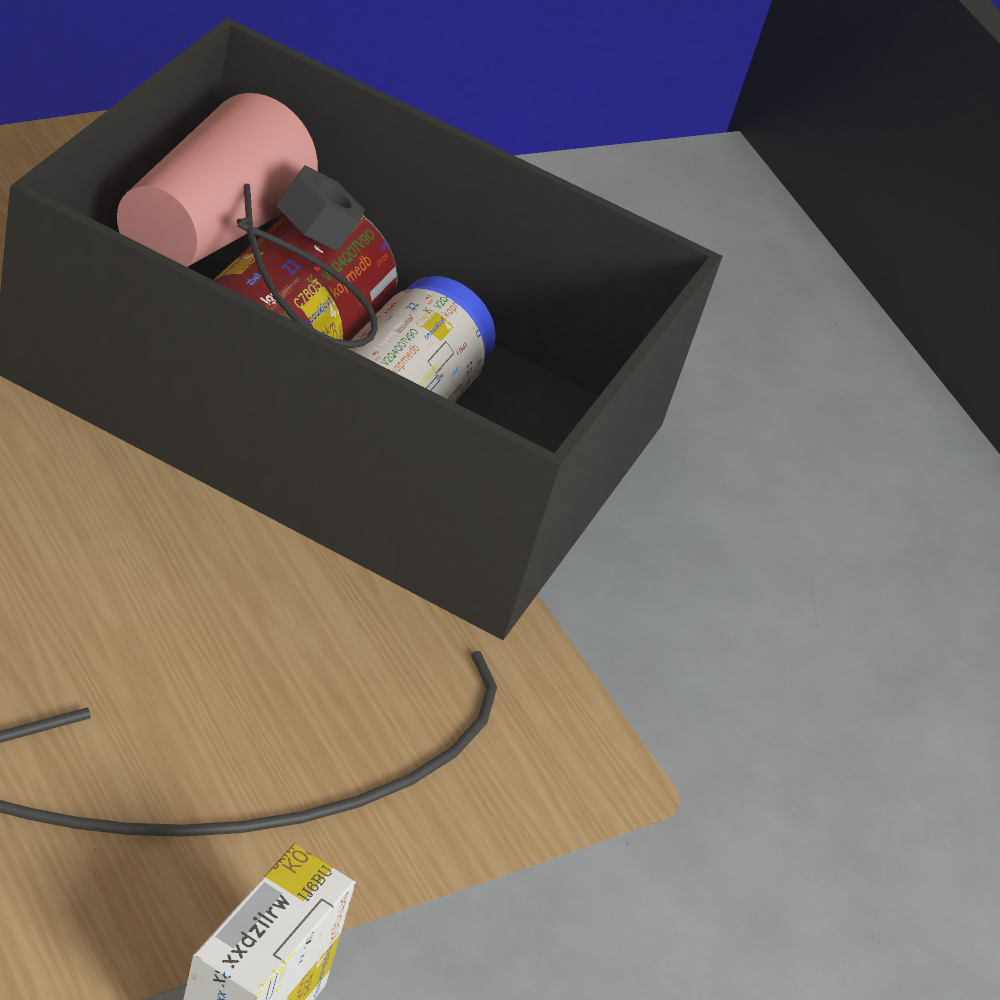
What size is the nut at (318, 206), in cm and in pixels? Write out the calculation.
Physical size ≈ 3.9 cm
Edge pixels: (289, 185), (351, 231)
Size in the image = √((351 - 289)² + (231 - 185)²) = 77 px
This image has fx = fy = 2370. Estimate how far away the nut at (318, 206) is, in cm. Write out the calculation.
Depth = focal length · physical size / size in the image = 2370 · 3.9 / 77 = 120.0 cm
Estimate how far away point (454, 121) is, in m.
2.652
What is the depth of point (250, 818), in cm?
104.6
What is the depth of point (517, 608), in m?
1.151
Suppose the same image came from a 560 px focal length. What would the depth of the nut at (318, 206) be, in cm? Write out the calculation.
Depth = focal length · physical size / size in the image = 560 · 3.9 / 77 = 28.4 cm
